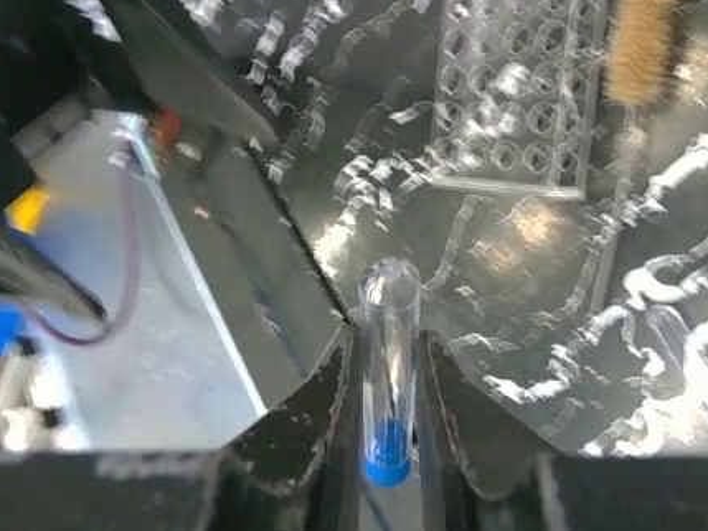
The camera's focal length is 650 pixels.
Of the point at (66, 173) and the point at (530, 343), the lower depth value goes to the point at (530, 343).
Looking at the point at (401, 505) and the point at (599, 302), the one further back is the point at (401, 505).
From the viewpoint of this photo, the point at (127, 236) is 67.6 centimetres away.
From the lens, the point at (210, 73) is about 24.0 centimetres away.
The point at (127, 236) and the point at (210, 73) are 47.3 centimetres apart.
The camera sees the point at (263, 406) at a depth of 52.6 centimetres.
